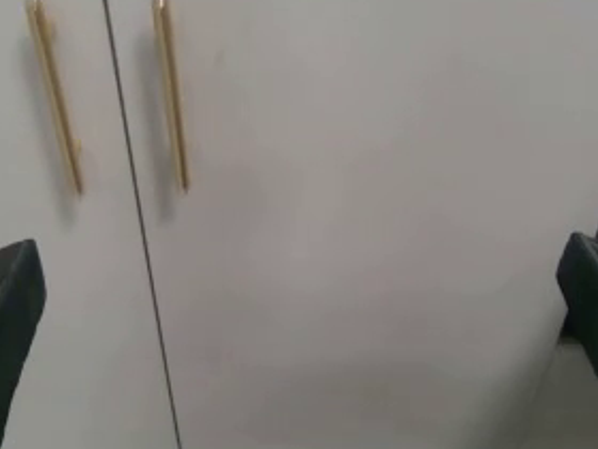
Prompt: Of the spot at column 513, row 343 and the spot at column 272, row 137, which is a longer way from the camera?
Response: I'd go with the spot at column 513, row 343.

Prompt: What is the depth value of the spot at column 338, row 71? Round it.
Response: The depth is 52 cm.

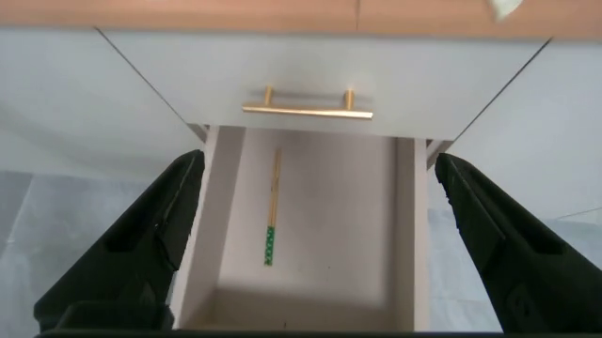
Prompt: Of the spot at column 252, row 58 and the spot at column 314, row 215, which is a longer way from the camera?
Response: I'd go with the spot at column 314, row 215.

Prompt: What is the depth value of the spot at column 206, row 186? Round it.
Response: The depth is 49 cm.

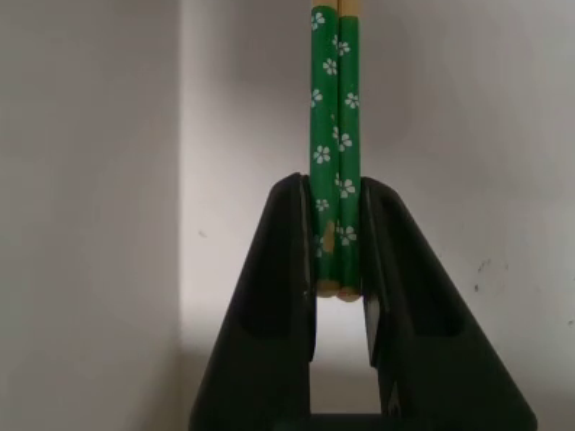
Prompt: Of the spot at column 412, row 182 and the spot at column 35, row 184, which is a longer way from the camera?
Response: I'd go with the spot at column 412, row 182.

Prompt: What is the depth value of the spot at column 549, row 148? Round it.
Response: The depth is 21 cm.

